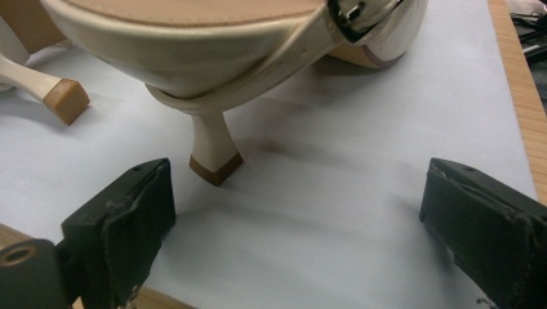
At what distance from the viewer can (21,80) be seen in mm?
110

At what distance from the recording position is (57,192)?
0.10 metres

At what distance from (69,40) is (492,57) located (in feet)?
0.78

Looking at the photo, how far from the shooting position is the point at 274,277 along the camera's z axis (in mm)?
86

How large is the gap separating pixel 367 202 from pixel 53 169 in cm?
11.9

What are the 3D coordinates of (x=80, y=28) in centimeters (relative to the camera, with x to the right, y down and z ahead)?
(-2.9, -1.9, 4.2)

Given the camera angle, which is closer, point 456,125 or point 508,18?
point 456,125

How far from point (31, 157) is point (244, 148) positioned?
84mm

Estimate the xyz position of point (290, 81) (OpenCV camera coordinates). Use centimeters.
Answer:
(0.9, -3.7, 14.2)

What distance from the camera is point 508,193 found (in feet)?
0.21

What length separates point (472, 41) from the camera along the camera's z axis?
0.17m

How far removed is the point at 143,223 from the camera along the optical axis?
69 mm

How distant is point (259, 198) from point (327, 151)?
0.04m

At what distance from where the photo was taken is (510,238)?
2.27 inches

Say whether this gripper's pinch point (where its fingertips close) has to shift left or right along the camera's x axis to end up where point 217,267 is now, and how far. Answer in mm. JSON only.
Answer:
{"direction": "left", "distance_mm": 26}

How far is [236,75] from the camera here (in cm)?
5.7

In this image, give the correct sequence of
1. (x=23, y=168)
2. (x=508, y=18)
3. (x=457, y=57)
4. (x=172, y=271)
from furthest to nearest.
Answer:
(x=508, y=18) → (x=457, y=57) → (x=23, y=168) → (x=172, y=271)

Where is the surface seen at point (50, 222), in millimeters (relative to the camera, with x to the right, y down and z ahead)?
(-75, 23, 94)

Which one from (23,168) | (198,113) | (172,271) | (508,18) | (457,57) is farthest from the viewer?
(508,18)

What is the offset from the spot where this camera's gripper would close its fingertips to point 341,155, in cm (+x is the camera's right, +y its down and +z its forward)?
(1.9, -0.8, 0.2)

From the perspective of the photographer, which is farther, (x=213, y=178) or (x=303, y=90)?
(x=303, y=90)

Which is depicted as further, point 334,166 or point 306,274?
point 334,166

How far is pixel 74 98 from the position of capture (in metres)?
0.11

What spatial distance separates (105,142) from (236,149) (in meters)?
0.06

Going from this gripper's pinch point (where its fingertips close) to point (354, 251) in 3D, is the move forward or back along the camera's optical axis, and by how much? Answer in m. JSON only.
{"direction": "back", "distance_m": 0.021}

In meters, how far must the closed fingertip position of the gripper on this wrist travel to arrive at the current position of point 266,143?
0.02

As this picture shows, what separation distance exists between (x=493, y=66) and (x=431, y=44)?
3.4 cm
